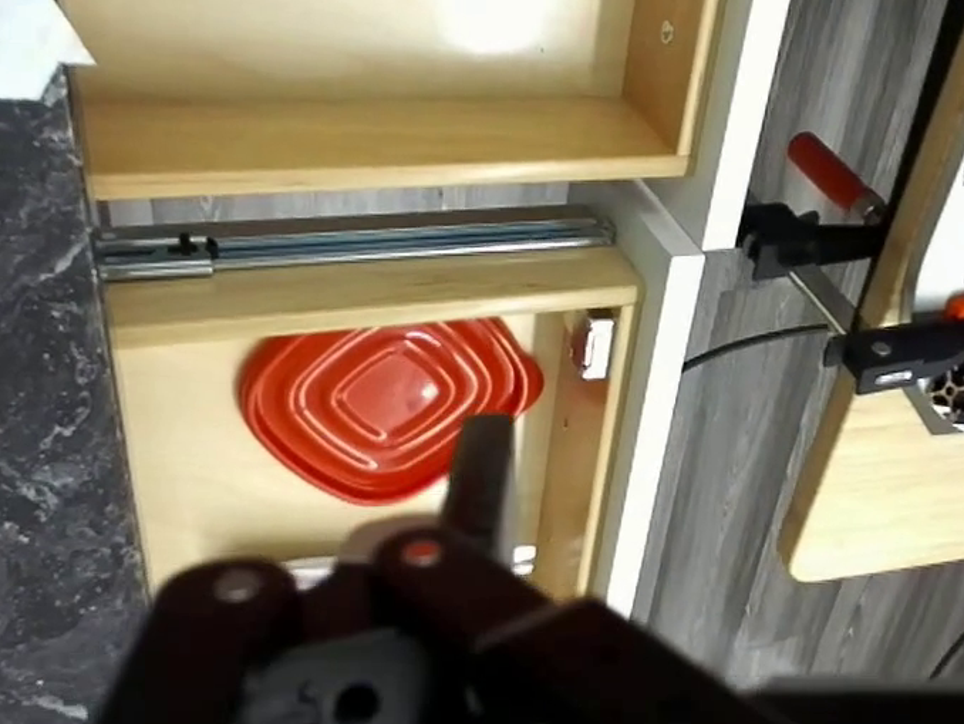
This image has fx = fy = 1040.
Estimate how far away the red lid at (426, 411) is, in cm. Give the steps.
Actual size ≈ 17.5 cm
Edge pixels: (250, 428), (533, 401)
Size in the image = sqrt((533 - 250)^2 + (428 - 401)^2) = 284 px
Distance = focal length * actual size / size in the image = 1040 * 17.5 / 284 = 64.1 cm
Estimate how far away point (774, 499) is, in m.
2.012
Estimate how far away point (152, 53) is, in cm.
49.5
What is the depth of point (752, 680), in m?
2.341
